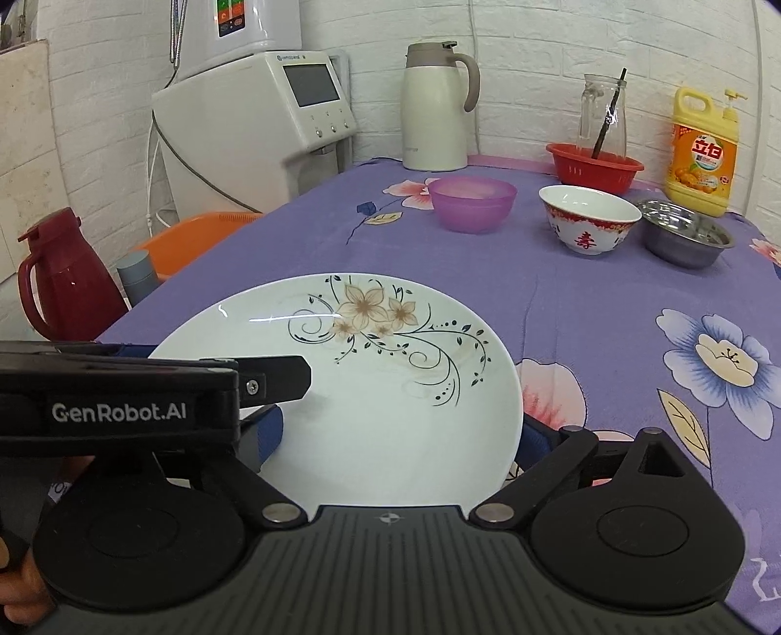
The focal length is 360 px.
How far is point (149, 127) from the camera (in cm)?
71.3
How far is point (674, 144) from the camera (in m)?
0.458
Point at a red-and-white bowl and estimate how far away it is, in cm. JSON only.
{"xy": [592, 221], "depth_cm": 28.2}
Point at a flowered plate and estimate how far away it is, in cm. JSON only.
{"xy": [410, 413], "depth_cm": 15.0}
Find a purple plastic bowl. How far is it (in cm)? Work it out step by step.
Location: (467, 203)
Opposite edges: (431, 201), (511, 208)
Apparent size = √((511 − 431)² + (208 − 201)²) = 80 px
Physical size ≈ 8.5 cm
Distance = focal length × physical size / apparent size = 360 × 8.5 / 80 = 38.2 cm
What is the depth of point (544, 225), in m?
0.394
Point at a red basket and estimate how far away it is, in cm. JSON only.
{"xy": [611, 173], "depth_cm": 46.8}
